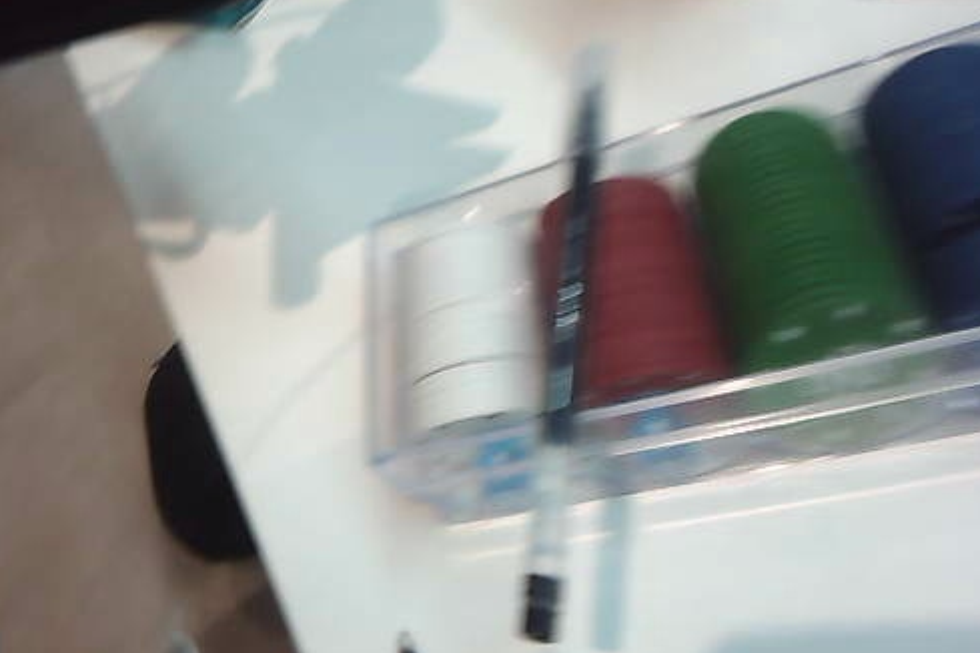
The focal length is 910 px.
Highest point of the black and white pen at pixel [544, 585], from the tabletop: 2.0 inches
